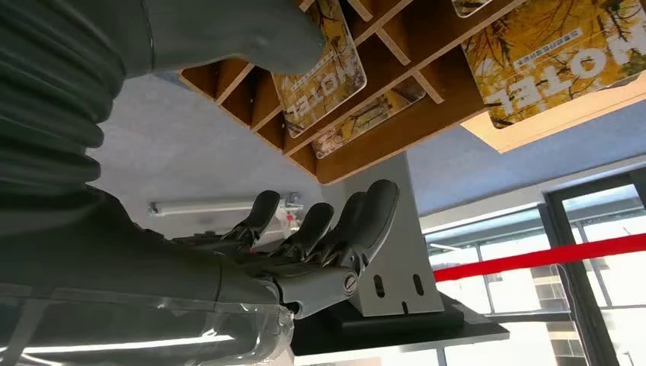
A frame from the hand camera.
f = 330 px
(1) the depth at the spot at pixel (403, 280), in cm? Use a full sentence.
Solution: The distance from the camera to the spot at pixel (403, 280) is 70.9 cm.
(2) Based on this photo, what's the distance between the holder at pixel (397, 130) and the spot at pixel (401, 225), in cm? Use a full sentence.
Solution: The straight-line distance between the holder at pixel (397, 130) and the spot at pixel (401, 225) is 62.6 cm.
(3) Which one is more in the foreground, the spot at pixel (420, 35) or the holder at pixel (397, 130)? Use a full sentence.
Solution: Looking at the spot at pixel (420, 35) and the holder at pixel (397, 130), what sits nearer the lens is the spot at pixel (420, 35).
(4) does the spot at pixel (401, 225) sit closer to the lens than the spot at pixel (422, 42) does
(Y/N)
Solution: N
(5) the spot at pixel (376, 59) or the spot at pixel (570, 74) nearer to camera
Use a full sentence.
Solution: In the depth comparison of the spot at pixel (376, 59) and the spot at pixel (570, 74), the closer one is the spot at pixel (570, 74).
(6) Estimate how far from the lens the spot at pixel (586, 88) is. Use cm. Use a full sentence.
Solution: The spot at pixel (586, 88) is at a depth of 11.3 cm.
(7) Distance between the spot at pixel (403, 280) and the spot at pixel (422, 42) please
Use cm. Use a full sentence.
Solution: The vector from the spot at pixel (403, 280) to the spot at pixel (422, 42) has a length of 64.5 cm.
